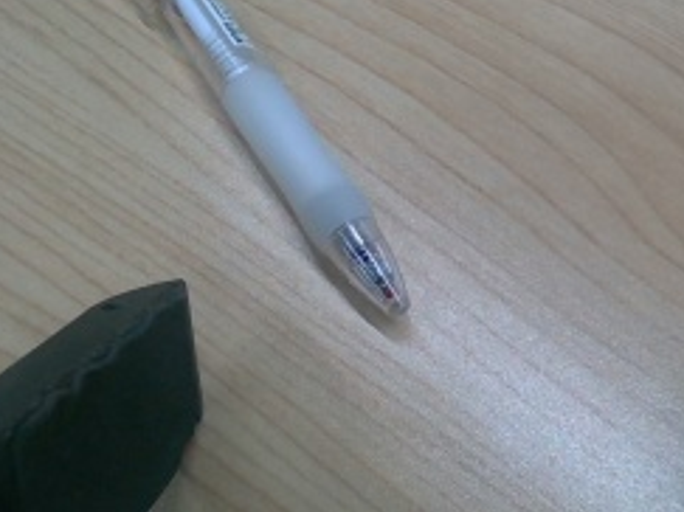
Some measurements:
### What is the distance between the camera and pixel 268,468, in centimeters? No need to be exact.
about 10 centimeters

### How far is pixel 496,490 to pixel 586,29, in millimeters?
about 98 millimeters

